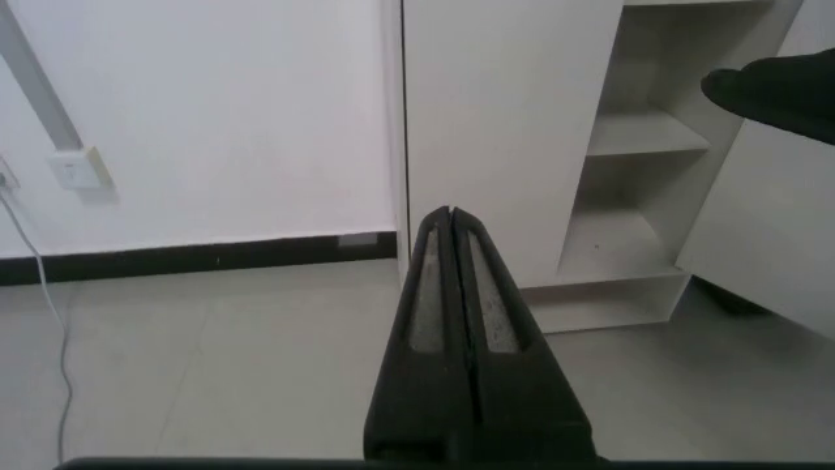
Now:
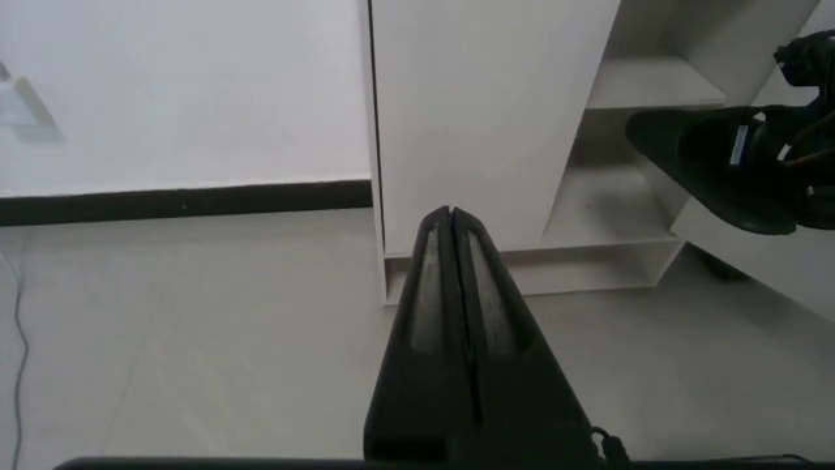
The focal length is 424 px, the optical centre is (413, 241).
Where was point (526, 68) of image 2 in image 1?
[534, 121]
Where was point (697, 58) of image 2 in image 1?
[680, 111]
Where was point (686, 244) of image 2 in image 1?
[693, 278]
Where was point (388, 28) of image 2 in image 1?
[419, 92]
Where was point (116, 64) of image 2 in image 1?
[173, 133]
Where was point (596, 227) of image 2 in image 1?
[606, 265]
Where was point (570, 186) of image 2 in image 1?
[579, 229]
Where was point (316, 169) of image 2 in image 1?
[342, 222]
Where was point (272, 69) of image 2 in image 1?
[307, 134]
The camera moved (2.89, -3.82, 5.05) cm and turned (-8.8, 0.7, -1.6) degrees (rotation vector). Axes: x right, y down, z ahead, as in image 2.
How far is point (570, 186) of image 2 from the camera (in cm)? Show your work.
Same point in image 1: (579, 229)
Lens distortion: small
Without the rotation = (579, 229) rotated by (8.8, -0.7, 1.6) degrees = (577, 168)
Shift in y = 168 - 186 = -18 px
Pixels from centre = 168 - 241 = -73 px
Depth = (focal length · move down - pixels from centre · move ahead) / shift = (424 · (-3.82) - (-73) · 5.05) / (-18) = (-1619.68 - (-368.65)) / (-18) = -1251.03 / (-18) = 69.5 cm
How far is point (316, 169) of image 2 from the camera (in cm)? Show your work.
Same point in image 1: (342, 222)
Lens distortion: small
Without the rotation = (342, 222) rotated by (8.8, -0.7, 1.6) degrees = (337, 154)
Shift in x = 337 - 316 = 21 px
Pixels from centre = 337 - 413 = -76 px
Depth = (focal length · move right - pixels from centre · move ahead) / shift = (424 · 2.89 - (-76) · 5.05) / 21 = (1225.36 - (-383.8)) / 21 = 1609.16 / 21 = 76.6 cm
